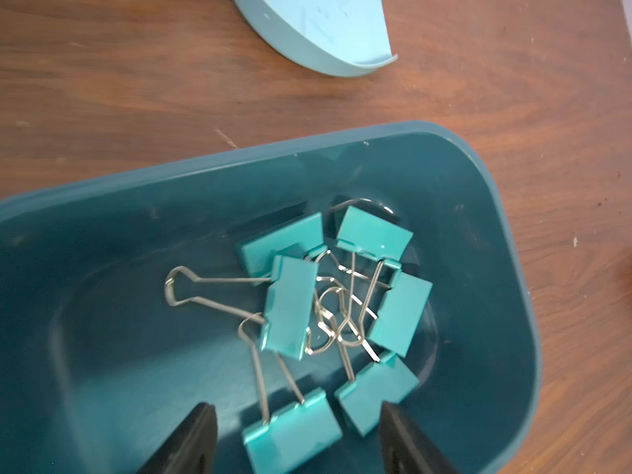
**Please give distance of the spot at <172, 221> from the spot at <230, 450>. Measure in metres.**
0.120 m

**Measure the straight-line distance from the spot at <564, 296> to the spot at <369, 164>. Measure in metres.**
0.271 m

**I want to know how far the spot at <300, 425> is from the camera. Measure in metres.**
0.144 m

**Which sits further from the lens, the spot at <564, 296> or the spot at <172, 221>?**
The spot at <564, 296>

